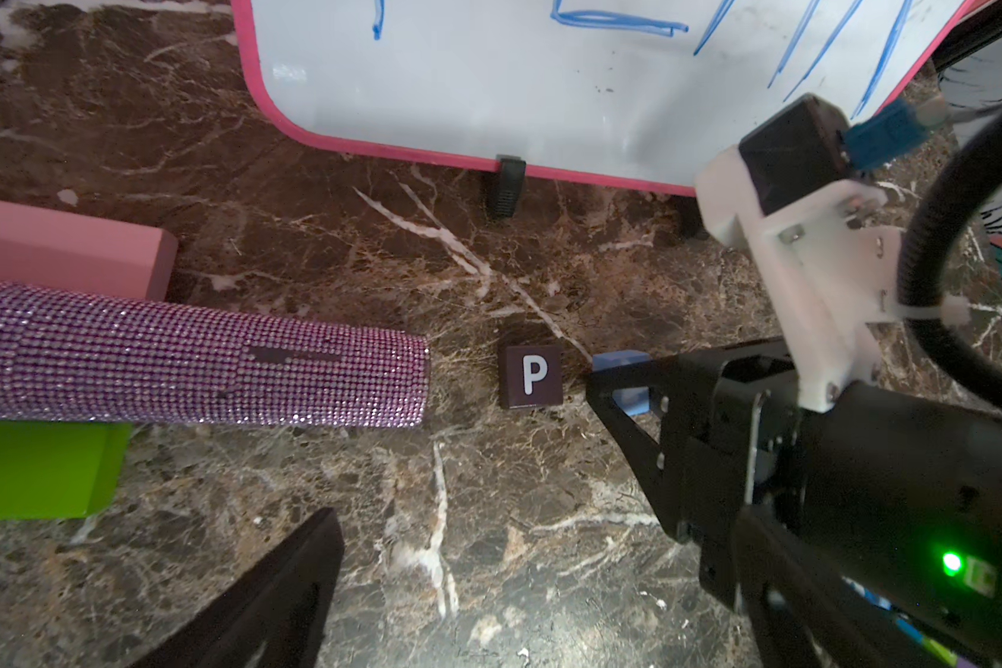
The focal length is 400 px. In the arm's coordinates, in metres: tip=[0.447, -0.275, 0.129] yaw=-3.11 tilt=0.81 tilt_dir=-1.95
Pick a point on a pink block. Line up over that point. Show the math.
Pink block: pixel (72, 253)
Spot straight below the gripper: (447, 470)
Offset right in the image ≈ -0.141 m
Offset up in the image ≈ 0.076 m
Image right, in the arm's axes = (cos(yaw), sin(yaw)) = (cos(-3.11), sin(-3.11)) = (-1.000, -0.032)
Image up, in the arm's axes = (-sin(yaw), cos(yaw)) = (0.032, -1.000)
Move = offset right × image right + offset up × image up = -0.141 × (-1.000, -0.032) + 0.076 × (0.032, -1.000) = (0.143, -0.071) m
Goal = tip + move = (0.447, -0.275) + (0.143, -0.071) = (0.590, -0.346) m
Distance to move = √(0.143² + (-0.071)²) = 0.160 m
Lined up to begin with (within 0.02 m)? 0.160 ≥ 0.02, so no
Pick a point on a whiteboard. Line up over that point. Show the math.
Whiteboard: pixel (607, 65)
Spot straight below the gripper: (447, 470)
Offset right in the image ≈ 0.050 m
Offset up in the image ≈ 0.170 m
Image right, in the arm's axes = (cos(yaw), sin(yaw)) = (cos(-3.11), sin(-3.11)) = (-1.000, -0.032)
Image up, in the arm's axes = (-sin(yaw), cos(yaw)) = (0.032, -1.000)
Move = offset right × image right + offset up × image up = 0.050 × (-1.000, -0.032) + 0.170 × (0.032, -1.000) = (-0.045, -0.172) m
Goal = tip + move = (0.447, -0.275) + (-0.045, -0.172) = (0.402, -0.447) m
Distance to move = √((-0.045)² + (-0.172)²) = 0.178 m
Lined up to begin with (within 0.02 m)? 0.178 ≥ 0.02, so no
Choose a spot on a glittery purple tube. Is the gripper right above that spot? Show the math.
Glittery purple tube: pixel (76, 357)
Spot straight below the gripper: (447, 470)
Offset right in the image ≈ -0.122 m
Offset up in the image ≈ 0.040 m
Image right, in the arm's axes = (cos(yaw), sin(yaw)) = (cos(-3.11), sin(-3.11)) = (-1.000, -0.032)
Image up, in the arm's axes = (-sin(yaw), cos(yaw)) = (0.032, -1.000)
Move = offset right × image right + offset up × image up = -0.122 × (-1.000, -0.032) + 0.040 × (0.032, -1.000) = (0.123, -0.036) m
Goal = tip + move = (0.447, -0.275) + (0.123, -0.036) = (0.570, -0.311) m
Distance to move = √(0.123² + (-0.036)²) = 0.128 m
Lined up (within 0.02 m)? 0.128 ≥ 0.02, so no
